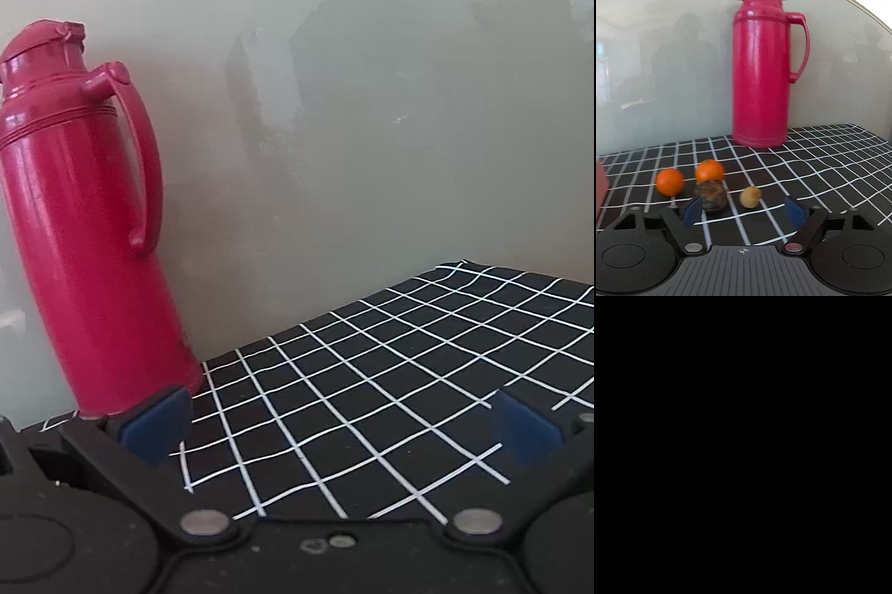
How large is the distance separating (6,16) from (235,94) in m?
0.307

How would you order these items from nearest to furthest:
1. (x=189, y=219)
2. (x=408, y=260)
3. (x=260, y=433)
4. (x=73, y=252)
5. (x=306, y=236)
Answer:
(x=260, y=433) → (x=73, y=252) → (x=189, y=219) → (x=306, y=236) → (x=408, y=260)

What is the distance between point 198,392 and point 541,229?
0.548m

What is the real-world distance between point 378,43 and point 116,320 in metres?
0.448

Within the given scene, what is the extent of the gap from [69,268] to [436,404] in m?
0.307

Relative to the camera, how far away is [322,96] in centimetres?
51.1

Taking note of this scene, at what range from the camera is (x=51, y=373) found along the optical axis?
47.3 cm

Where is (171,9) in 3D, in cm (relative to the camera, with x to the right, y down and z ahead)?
(-15.2, -32.4, 44.3)

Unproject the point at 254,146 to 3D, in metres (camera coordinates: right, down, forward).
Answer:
(-0.049, -0.168, 0.501)

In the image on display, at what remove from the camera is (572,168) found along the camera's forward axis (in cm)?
63.8

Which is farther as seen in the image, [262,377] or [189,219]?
[189,219]

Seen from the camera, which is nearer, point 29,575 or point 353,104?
point 29,575

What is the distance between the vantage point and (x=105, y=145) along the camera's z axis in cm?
35.9

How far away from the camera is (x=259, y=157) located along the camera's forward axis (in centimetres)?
50.4

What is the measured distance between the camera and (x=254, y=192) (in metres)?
0.509

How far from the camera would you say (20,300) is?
0.452 metres

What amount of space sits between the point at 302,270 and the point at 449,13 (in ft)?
1.374

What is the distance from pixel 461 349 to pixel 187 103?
14.89 inches

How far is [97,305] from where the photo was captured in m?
0.369

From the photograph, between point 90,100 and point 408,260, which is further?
point 408,260

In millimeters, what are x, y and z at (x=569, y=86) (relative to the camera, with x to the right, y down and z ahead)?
(449, -353, 615)

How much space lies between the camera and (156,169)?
35.8 cm

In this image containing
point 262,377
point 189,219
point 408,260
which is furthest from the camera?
point 408,260
